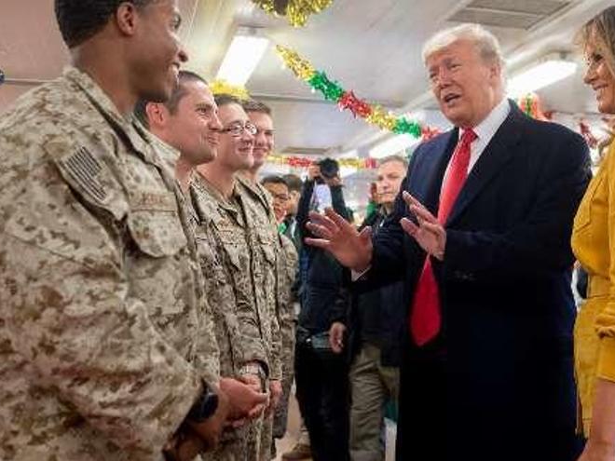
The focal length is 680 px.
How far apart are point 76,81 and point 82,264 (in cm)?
35

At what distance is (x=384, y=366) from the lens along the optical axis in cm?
348

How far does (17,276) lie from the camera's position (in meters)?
1.00

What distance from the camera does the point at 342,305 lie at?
380 centimetres

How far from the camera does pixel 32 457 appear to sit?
1.05 m

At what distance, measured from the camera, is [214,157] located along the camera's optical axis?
242 centimetres

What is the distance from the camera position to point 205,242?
6.95 feet

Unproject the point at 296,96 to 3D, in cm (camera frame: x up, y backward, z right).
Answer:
(173, -875, -14)

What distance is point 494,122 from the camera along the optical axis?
1.97m

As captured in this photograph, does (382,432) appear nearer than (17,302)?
No

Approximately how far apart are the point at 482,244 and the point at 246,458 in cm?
107

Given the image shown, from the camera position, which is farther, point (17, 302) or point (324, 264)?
point (324, 264)

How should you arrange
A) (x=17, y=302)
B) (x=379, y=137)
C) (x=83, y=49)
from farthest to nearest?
(x=379, y=137)
(x=83, y=49)
(x=17, y=302)

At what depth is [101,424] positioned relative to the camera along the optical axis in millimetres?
1034

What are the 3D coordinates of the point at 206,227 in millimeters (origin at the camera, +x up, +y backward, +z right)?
(9, -2215, -328)

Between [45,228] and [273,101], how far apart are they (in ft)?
26.6

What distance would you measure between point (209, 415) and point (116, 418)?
20 cm

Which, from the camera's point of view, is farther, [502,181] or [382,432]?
[382,432]

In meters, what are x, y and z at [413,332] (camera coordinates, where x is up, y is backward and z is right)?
(-0.29, -1.93, 0.30)

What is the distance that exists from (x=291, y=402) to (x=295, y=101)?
4206 millimetres

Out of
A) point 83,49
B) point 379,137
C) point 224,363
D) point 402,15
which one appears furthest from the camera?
point 379,137

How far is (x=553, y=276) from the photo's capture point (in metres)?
1.79

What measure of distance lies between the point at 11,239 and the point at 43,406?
27 centimetres
